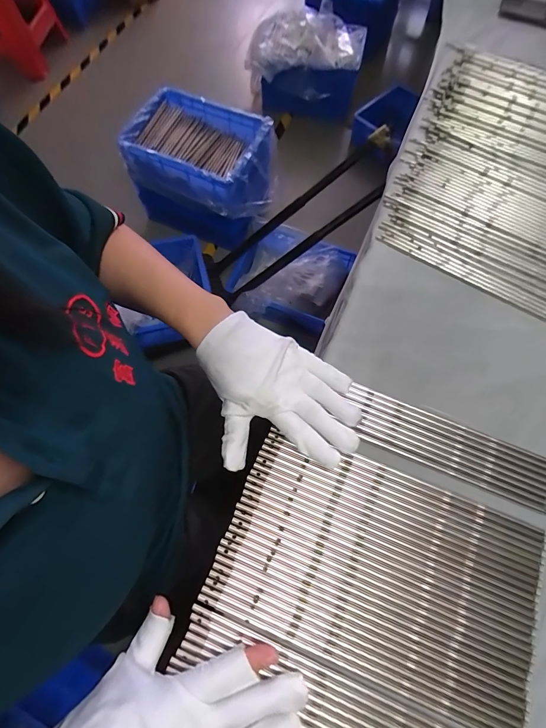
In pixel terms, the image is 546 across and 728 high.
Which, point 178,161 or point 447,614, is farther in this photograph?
point 178,161

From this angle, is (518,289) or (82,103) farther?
(82,103)

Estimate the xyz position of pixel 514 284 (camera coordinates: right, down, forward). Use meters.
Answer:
(0.273, -0.090, 0.399)

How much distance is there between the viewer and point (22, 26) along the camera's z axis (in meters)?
1.306

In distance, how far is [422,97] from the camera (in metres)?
0.505

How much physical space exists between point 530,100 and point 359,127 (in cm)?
110.8

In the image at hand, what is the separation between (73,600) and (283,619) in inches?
6.10

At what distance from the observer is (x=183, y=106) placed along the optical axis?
3.636 feet

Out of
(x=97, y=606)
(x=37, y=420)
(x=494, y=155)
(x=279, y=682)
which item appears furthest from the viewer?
(x=494, y=155)

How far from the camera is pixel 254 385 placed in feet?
1.031

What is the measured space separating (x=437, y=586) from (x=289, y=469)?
0.496 feet

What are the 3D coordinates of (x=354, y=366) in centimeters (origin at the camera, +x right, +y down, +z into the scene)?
(8.4, 0.2, 36.4)

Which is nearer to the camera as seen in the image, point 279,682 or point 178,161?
point 279,682

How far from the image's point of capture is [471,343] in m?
0.375

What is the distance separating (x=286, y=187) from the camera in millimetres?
1233

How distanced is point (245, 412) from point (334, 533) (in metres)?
0.128

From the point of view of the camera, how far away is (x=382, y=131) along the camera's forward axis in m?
0.863

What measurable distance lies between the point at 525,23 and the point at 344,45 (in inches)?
36.57

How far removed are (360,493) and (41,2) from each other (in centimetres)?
203.9

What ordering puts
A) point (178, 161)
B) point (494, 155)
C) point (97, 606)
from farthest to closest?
point (178, 161)
point (494, 155)
point (97, 606)

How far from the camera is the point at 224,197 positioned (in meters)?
1.054

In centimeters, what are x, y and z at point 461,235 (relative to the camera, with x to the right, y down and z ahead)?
(22.1, -15.0, 41.5)

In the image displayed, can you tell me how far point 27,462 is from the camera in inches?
7.22
